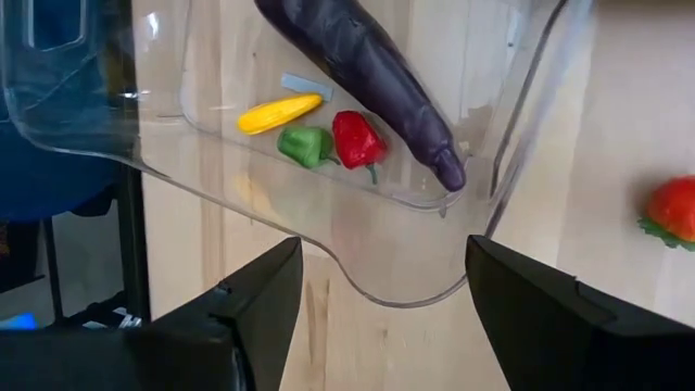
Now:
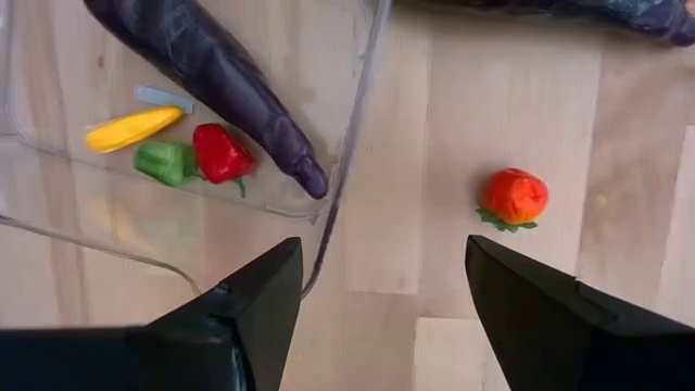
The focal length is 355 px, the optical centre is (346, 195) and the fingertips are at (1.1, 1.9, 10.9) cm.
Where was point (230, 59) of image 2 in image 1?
[378, 47]
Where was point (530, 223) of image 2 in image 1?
out of view
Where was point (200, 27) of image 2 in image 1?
[352, 17]
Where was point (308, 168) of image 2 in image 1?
[447, 160]
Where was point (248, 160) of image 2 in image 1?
[382, 148]
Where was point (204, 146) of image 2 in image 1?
[343, 132]
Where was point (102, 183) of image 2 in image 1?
[246, 161]
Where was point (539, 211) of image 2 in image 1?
out of view
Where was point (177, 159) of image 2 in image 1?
[316, 142]
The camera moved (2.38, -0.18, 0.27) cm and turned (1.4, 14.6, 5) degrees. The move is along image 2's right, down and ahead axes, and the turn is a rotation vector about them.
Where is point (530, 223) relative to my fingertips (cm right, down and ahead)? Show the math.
Same point in image 1: out of view, so can't triangulate
Depth by eye ≈ 19.4 cm
Right of the camera = (x − centre x) × depth ÷ focal length = (530 − 346) × 19.4 ÷ 355 = 10.1 cm
Down from the camera = (y − centre y) × depth ÷ focal length = (223 − 195) × 19.4 ÷ 355 = 1.5 cm
Offset = (right, down, depth) − fingertips = (10.1, 1.5, 19.4) − (1.1, 1.9, 10.9) = (9.0, -0.4, 8.5) cm
Between the fingers? no
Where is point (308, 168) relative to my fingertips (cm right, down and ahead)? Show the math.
Same point in image 1: (447, 160)
Lens distortion: small
With the camera's turn undone = (447, 160) rotated by (-1.4, -14.6, -5) degrees = (351, 165)
Parallax in x = 351 − 308 = 43 px
Pixels from centre = 351 − 346 = 5 px
Depth = (focal length × move right − pixels from centre × move ahead) ÷ parallax = (355 × 2.38 − 5 × 0.27) ÷ 43 = (844.9 − 1.35) ÷ 43 = 843.55 ÷ 43 = 19.6 cm
Right of the camera = (x − centre x) × depth ÷ focal length = (308 − 346) × 19.6 ÷ 355 = -2.1 cm
Down from the camera = (y − centre y) × depth ÷ focal length = (168 − 195) × 19.6 ÷ 355 = -1.5 cm
Offset = (right, down, depth) − fingertips = (-2.1, -1.5, 19.6) − (1.1, 1.9, 10.9) = (-3.2, -3.4, 8.7) cm
Between the fingers? no
